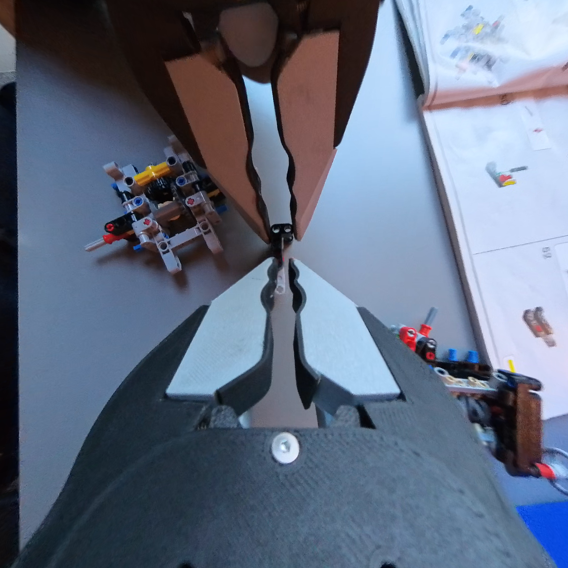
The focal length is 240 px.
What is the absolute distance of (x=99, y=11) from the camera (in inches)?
7.84

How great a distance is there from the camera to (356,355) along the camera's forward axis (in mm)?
75

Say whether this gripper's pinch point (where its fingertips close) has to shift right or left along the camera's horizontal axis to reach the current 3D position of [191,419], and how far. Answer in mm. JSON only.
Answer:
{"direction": "left", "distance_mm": 22}

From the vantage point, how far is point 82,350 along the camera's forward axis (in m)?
0.176

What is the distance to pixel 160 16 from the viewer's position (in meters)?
0.082

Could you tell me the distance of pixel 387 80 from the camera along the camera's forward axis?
7.99 inches

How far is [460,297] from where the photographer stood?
190 millimetres

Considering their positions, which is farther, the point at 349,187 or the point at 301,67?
the point at 349,187

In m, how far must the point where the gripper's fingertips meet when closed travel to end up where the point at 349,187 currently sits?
0.094

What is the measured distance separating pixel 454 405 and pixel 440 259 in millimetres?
162

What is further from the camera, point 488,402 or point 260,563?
point 488,402

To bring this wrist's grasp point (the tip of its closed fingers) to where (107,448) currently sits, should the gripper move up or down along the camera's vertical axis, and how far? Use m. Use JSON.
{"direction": "down", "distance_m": 0.051}

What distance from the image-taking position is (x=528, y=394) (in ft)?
0.453

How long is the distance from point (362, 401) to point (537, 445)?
157 mm

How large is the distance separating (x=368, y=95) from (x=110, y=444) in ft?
0.882

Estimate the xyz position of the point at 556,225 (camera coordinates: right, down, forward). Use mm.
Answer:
(221, -47, 193)

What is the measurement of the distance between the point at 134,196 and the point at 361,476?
201 millimetres

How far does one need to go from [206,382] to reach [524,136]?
0.299 m

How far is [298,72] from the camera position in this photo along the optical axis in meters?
0.095

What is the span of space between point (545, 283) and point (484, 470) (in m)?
0.220

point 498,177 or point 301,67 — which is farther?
point 498,177

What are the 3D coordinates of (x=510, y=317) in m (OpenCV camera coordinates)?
(0.177, 0.026, 0.186)

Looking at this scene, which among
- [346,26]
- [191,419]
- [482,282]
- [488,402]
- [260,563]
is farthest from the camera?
[482,282]

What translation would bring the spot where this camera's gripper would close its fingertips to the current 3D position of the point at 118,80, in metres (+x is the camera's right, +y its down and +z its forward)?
(-0.135, -0.153, 0.042)

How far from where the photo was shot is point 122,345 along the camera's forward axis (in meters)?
0.177

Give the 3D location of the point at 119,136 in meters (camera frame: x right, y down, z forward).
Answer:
(-0.132, -0.119, 0.191)

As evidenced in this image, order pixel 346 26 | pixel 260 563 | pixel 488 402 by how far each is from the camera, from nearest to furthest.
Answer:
pixel 260 563 < pixel 346 26 < pixel 488 402
